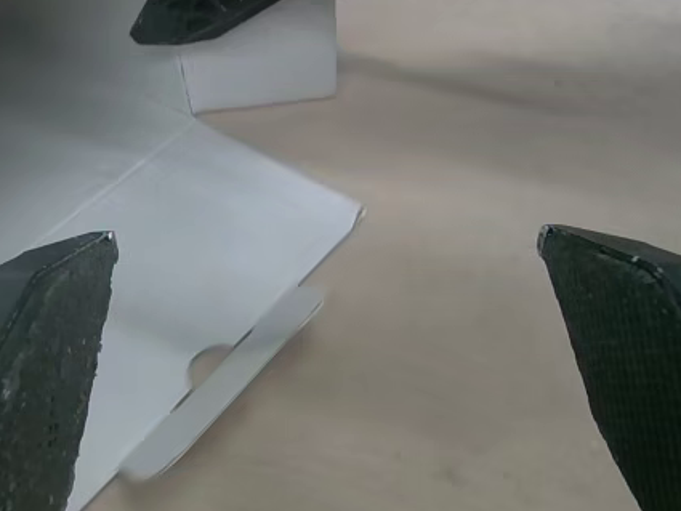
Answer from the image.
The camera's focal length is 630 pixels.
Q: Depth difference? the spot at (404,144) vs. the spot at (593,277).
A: approx. 13.9 centimeters
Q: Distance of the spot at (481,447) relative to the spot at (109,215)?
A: approx. 13.8 centimeters
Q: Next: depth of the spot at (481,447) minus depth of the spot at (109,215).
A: approx. -5.6 centimeters
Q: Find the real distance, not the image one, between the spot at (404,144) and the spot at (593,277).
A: approx. 14.5 centimeters
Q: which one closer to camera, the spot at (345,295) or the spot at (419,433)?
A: the spot at (419,433)
